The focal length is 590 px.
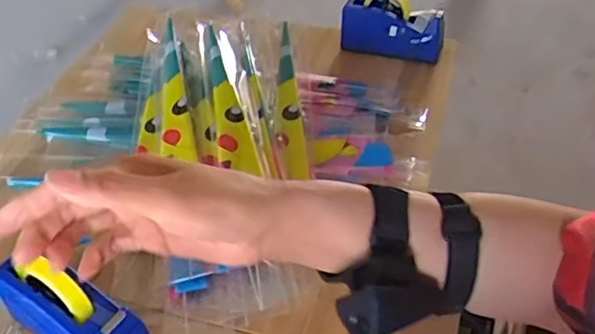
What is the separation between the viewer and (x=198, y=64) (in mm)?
1129

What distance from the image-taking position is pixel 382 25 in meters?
1.235

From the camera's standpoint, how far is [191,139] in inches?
38.52

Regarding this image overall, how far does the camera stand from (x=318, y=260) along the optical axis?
38.4cm

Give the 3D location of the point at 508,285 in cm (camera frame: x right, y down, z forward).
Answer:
(14.5, 8.1, 41.2)

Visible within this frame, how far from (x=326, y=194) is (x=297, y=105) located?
2.397 feet

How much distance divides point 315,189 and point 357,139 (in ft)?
2.203

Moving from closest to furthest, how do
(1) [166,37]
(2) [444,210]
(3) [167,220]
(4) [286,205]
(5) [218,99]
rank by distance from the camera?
(3) [167,220] < (4) [286,205] < (2) [444,210] < (5) [218,99] < (1) [166,37]

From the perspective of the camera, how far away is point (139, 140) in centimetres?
106.1

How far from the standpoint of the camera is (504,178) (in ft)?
5.856

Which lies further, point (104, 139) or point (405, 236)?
point (104, 139)

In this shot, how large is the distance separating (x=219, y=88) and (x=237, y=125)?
0.102m

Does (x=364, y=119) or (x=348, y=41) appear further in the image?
(x=348, y=41)

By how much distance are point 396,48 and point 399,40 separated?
0.023 m

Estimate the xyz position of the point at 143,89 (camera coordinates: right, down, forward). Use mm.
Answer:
(-308, -155, 1178)

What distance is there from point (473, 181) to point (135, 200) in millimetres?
1525

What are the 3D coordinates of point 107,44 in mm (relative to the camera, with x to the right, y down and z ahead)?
(-447, -288, 1390)

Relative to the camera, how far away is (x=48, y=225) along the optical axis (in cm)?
36.4

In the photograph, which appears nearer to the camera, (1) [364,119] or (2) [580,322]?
(2) [580,322]

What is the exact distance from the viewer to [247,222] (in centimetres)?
33.8

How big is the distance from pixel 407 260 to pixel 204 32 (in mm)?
877

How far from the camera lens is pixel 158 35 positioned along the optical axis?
124.9 centimetres

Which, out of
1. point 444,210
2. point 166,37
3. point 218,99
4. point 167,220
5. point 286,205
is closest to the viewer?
point 167,220
